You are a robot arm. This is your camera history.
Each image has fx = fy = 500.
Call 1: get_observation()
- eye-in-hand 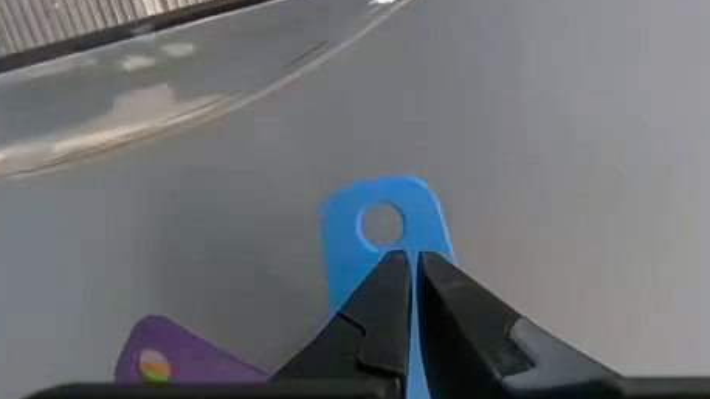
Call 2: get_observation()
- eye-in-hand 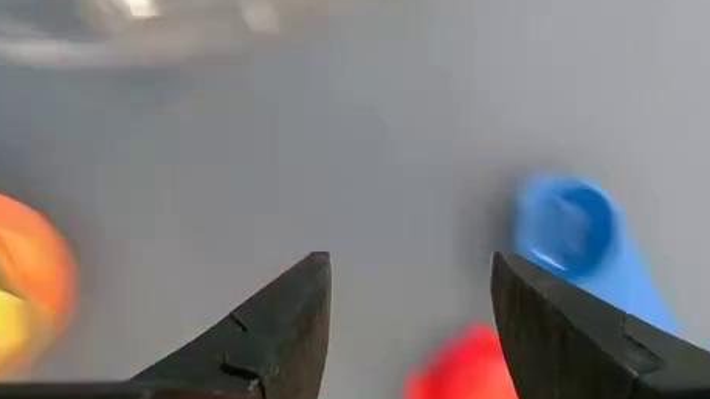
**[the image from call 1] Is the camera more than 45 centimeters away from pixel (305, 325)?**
no

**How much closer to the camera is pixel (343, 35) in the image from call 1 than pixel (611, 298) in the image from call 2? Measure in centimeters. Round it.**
7

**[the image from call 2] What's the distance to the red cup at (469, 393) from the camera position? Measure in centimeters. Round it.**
24

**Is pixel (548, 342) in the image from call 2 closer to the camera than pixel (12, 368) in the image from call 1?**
yes

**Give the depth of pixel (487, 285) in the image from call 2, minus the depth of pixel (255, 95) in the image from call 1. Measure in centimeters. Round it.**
8

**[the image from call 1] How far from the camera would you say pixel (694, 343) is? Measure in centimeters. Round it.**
22

